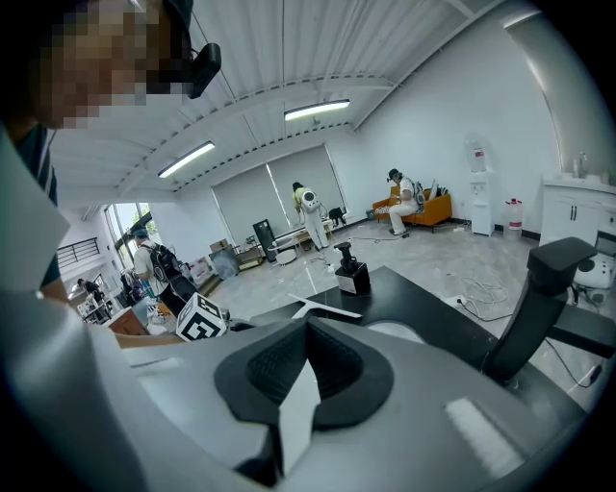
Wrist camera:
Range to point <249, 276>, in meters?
3.316m
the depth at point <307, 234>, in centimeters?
371.9cm
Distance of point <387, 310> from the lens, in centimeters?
29.4cm
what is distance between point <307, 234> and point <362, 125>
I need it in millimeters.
3483mm
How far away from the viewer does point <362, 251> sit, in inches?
94.8in
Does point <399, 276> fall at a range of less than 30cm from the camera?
no
